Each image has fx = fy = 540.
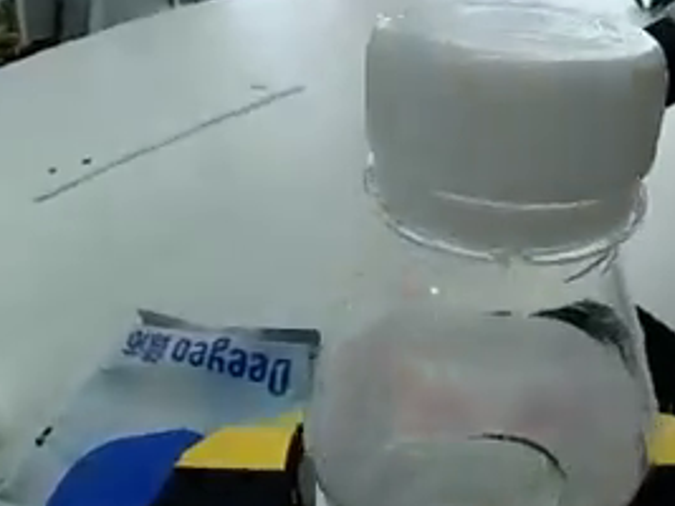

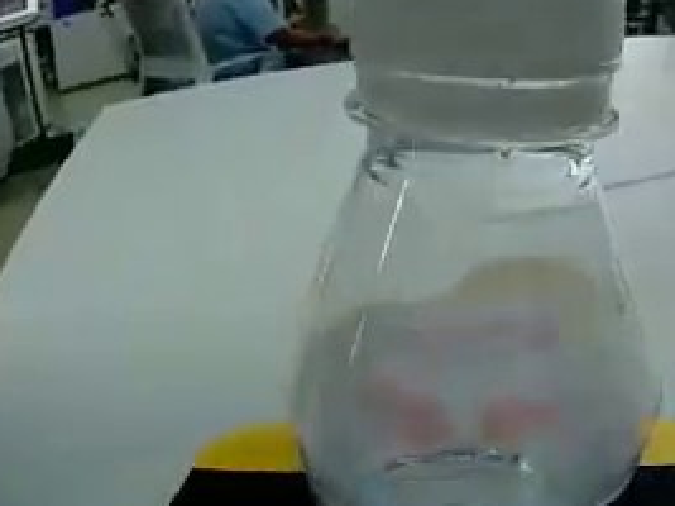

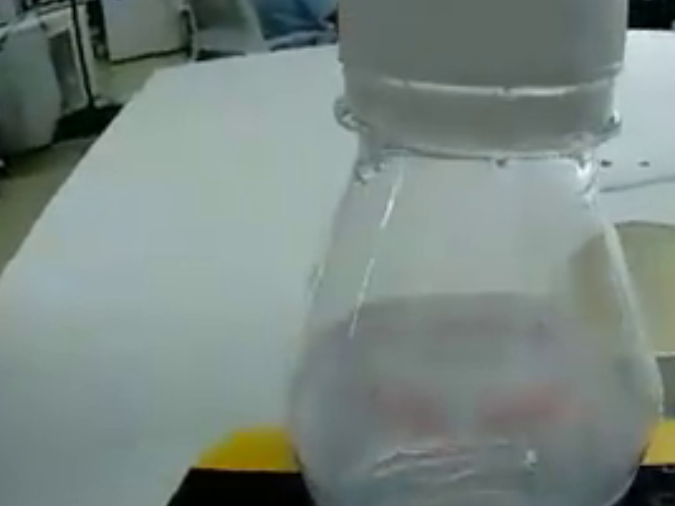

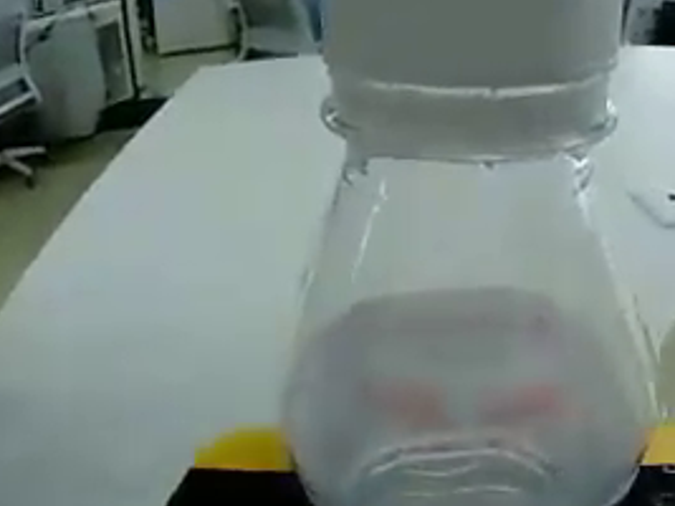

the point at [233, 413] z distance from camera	22.9 cm
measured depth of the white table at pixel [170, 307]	29.9 cm
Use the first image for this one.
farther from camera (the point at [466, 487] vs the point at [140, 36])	The point at [140, 36]
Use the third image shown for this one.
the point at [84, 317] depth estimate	29.9 cm
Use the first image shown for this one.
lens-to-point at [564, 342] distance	6.3 cm
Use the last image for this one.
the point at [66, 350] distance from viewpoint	27.3 cm
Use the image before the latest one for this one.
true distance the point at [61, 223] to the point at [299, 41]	173.4 cm
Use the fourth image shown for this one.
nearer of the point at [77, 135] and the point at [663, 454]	The point at [663, 454]
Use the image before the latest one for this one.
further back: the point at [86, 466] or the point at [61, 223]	The point at [61, 223]
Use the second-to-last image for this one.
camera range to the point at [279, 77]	70.7 cm
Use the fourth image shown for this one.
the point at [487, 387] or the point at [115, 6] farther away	The point at [115, 6]
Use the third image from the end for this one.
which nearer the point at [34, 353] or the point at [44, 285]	The point at [34, 353]
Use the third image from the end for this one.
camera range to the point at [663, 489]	6.8 cm
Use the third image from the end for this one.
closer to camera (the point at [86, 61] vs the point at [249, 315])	The point at [249, 315]
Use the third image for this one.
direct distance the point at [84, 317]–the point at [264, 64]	57.7 cm
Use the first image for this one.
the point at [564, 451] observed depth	6.6 cm
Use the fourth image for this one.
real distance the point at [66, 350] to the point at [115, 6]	334.4 cm
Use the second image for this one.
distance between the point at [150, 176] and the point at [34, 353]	27.9 cm
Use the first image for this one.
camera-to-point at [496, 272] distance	6.0 cm
